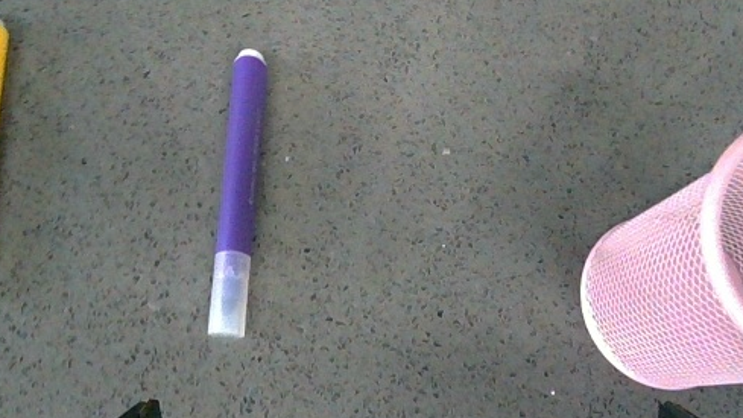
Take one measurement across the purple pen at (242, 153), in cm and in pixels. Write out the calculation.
Physical span ~ 12.9 cm
Edge pixels: (225, 335), (252, 50)
Apparent span = sqrt((252 - 225)**2 + (335 - 50)**2) = 286 px
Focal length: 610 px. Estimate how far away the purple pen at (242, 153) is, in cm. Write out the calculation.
Depth = focal length * physical span / apparent span = 610 * 12.9 / 286 = 27.5 cm
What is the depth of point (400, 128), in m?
0.284
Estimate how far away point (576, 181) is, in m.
0.284
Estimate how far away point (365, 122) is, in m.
0.284
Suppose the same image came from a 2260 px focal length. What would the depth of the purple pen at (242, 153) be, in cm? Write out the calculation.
Depth = focal length * physical span / apparent span = 2260 * 12.9 / 286 = 101.9 cm
